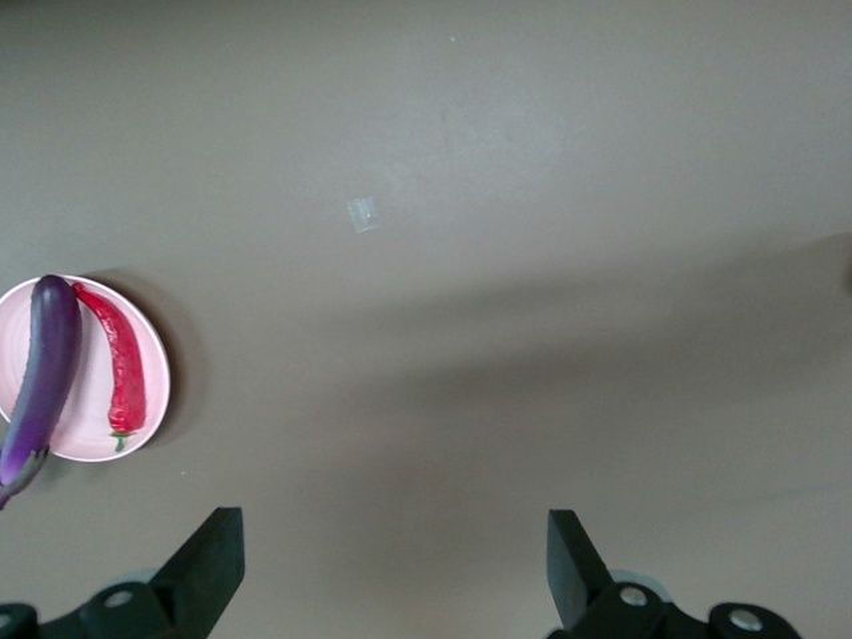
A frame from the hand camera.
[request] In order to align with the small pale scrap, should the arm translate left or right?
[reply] Easy: left.
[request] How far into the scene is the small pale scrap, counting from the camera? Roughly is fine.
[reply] 49 cm or so.
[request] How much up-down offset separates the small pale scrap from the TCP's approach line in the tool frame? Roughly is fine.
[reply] That's 14 cm up, gripper frame.
